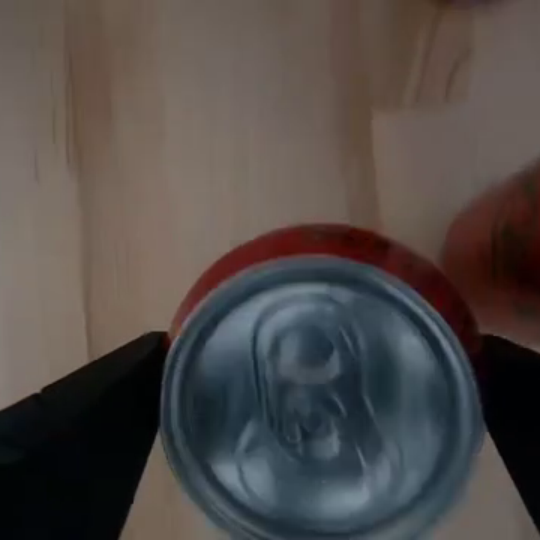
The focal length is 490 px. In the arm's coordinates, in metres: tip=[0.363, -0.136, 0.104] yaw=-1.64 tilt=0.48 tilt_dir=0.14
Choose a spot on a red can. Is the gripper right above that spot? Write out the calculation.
Red can: at (320, 393)
Going straight down, the gripper lands at: (325, 359)
Offset right in the picture: about -0.001 m
Offset up in the picture: about -0.005 m
Picture right, in the arm's axes = (cos(yaw), sin(yaw)) = (cos(-1.64), sin(-1.64)) = (-0.069, -0.998)
Picture up, in the arm's axes = (-sin(yaw), cos(yaw)) = (0.998, -0.069)
Move = offset right * picture right + offset up * picture up = -0.001 * (-0.069, -0.998) + (-0.005) * (0.998, -0.069) = (-0.005, 0.001) m
Goal = tip + move = (0.363, -0.136) + (-0.005, 0.001) = (0.358, -0.135) m
Distance to move = sqrt((-0.005)^2 + 0.001^2) = 0.005 m
Lined up (within 0.02 m)? 0.005 < 0.02, so yes
